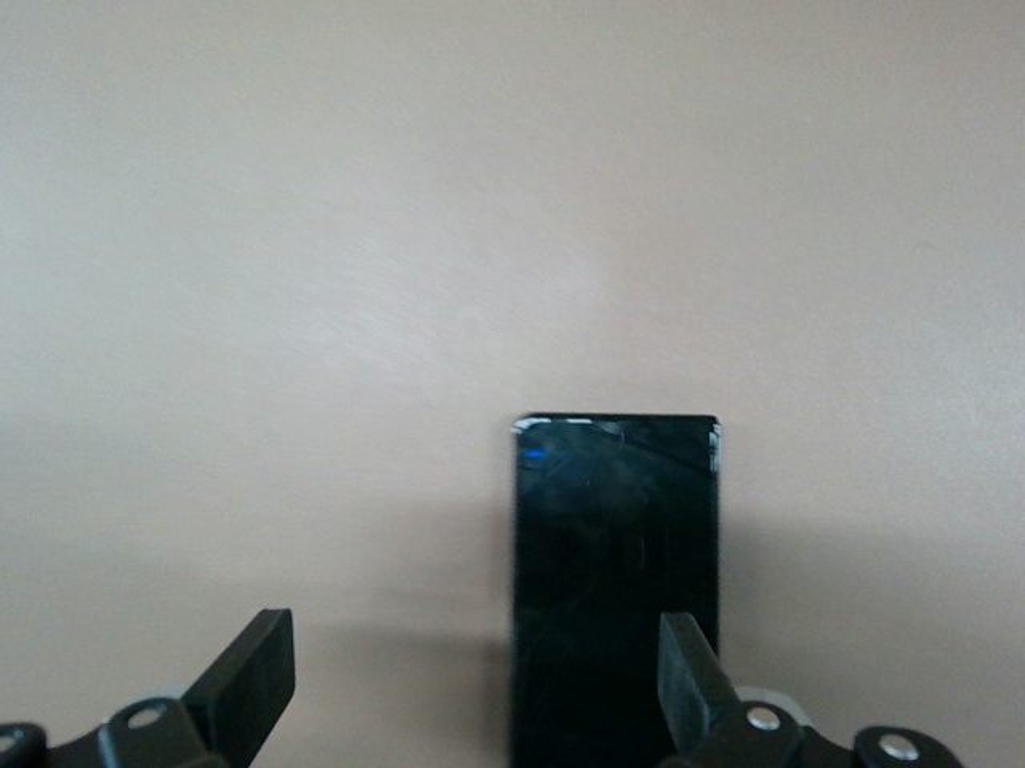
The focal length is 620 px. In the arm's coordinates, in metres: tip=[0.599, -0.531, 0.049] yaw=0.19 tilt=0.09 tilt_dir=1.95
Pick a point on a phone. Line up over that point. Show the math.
Phone: pixel (617, 492)
Going straight down, the gripper lands at: (493, 561)
Offset right in the picture ≈ 0.043 m
Offset up in the picture ≈ 0.028 m
Picture right, in the arm's axes = (cos(yaw), sin(yaw)) = (cos(0.19), sin(0.19)) = (0.982, 0.189)
Picture up, in the arm's axes = (-sin(yaw), cos(yaw)) = (-0.189, 0.982)
Move = offset right × picture right + offset up × picture up = 0.043 × (0.982, 0.189) + 0.028 × (-0.189, 0.982) = (0.037, 0.036) m
Target = tip + move = (0.599, -0.531) + (0.037, 0.036) = (0.636, -0.495) m
Distance to move = √(0.037² + 0.036²) = 0.052 m
Lined up already (within 0.02 m)? 0.052 ≥ 0.02, so no
